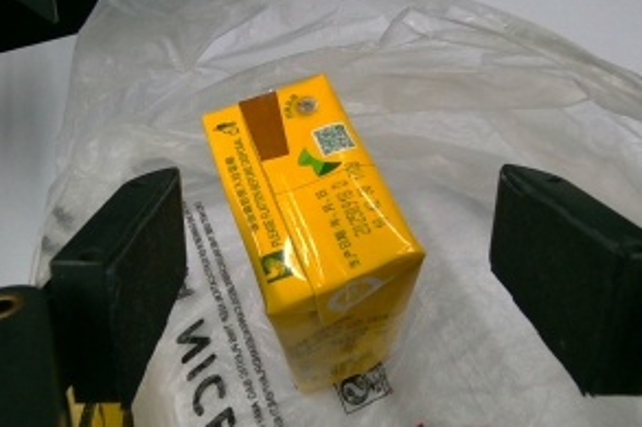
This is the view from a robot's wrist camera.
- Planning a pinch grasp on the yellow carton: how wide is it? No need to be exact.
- 38 millimetres
